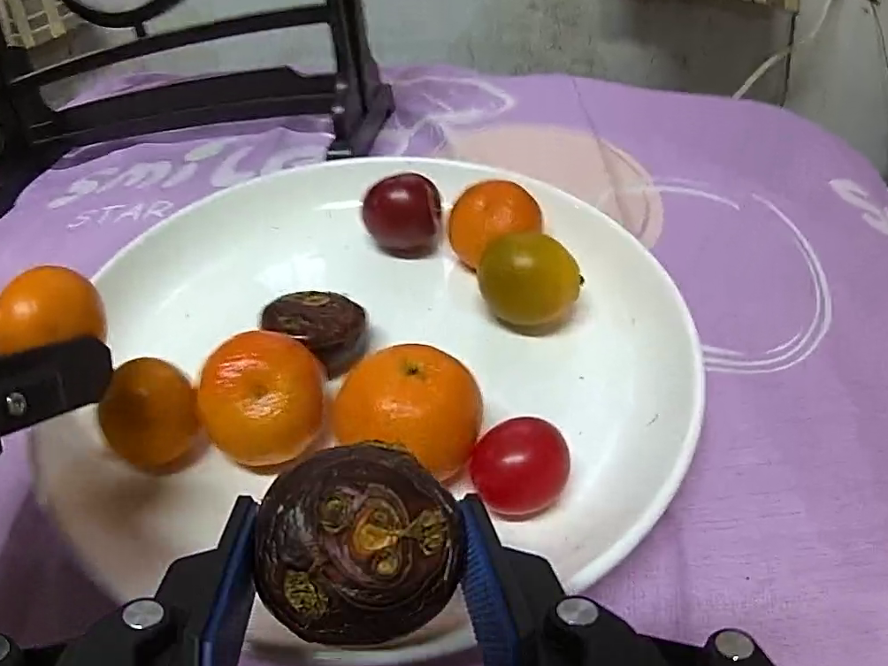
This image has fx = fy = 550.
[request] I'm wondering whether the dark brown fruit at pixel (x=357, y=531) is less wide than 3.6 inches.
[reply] yes
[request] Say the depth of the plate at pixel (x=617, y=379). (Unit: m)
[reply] Maybe 0.190 meters.
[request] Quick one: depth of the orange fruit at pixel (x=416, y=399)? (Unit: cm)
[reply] Maybe 15.3 centimeters.
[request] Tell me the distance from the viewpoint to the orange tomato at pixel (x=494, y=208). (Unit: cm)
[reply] It's 22.6 centimeters away.
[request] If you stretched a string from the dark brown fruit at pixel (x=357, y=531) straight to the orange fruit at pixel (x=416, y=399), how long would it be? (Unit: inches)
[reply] I'd say 2.3 inches.
